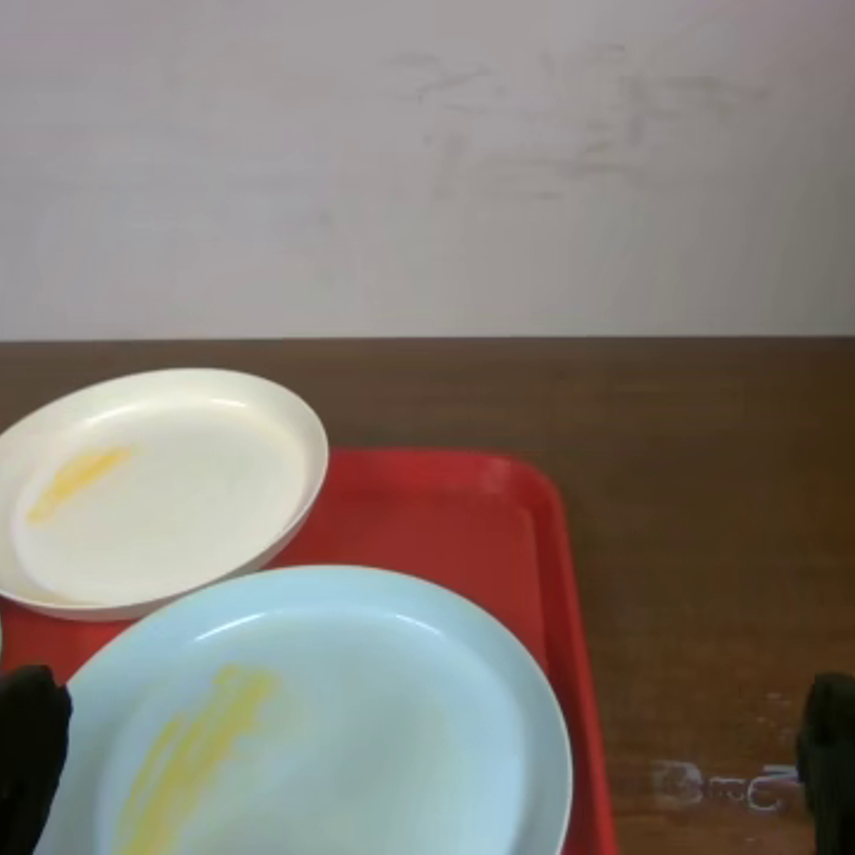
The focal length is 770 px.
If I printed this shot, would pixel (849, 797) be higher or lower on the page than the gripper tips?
Lower.
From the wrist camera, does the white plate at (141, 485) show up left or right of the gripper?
Left.
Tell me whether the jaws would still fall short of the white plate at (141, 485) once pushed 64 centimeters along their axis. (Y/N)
N.
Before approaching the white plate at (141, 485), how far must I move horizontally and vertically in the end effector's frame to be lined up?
Left 15.6 centimeters; down 13.0 centimeters.
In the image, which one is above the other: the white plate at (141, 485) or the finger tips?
The white plate at (141, 485).
